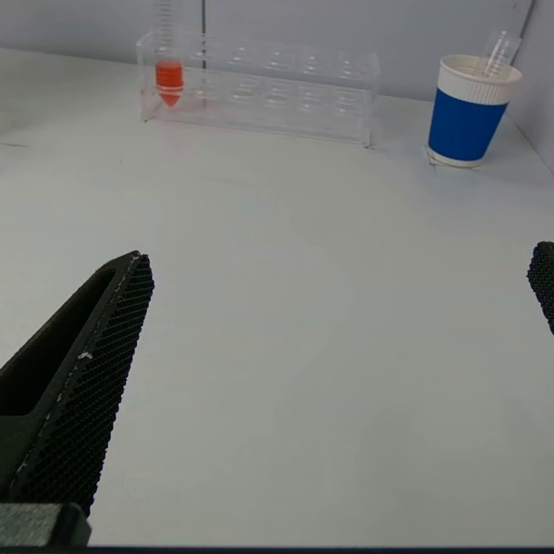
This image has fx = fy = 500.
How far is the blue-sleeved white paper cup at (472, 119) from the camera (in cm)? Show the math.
Real span ~ 8.7 cm
Edge pixels: (465, 166), (480, 76)
Span in the image = sqrt((480 - 465)**2 + (166 - 76)**2) = 91 px
Depth = focal length * real span / span in the image = 500 * 8.7 / 91 = 47.8 cm
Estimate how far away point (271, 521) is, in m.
0.210
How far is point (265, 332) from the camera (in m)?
0.296
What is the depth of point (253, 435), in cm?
24.1
